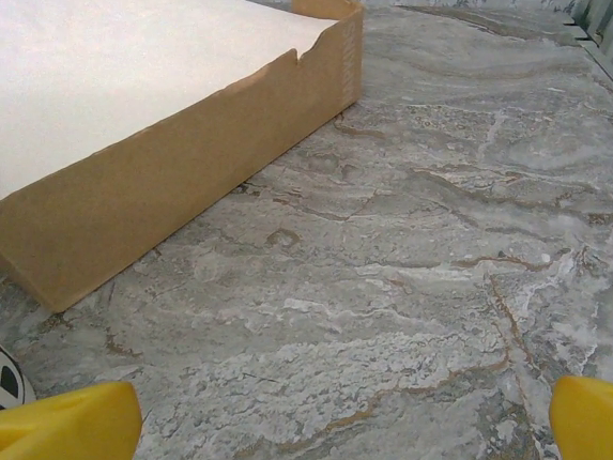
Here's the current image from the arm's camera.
How far is the cardboard carrier at <73, 228> laterally from where the fingertips are (millimeters)? Return JSON. Use signs: + is right.

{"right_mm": -98}

what's the forward distance to the cardboard carrier at <73, 228> from the fingertips along the approach axis
Answer in millimeters. Return JSON.

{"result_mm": 69}

Is the cardboard carrier at <73, 228> higher or lower than the gripper's aim point in the wrist camera, and by what distance (millimeters)? Return JSON. Positive means down.

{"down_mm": -12}

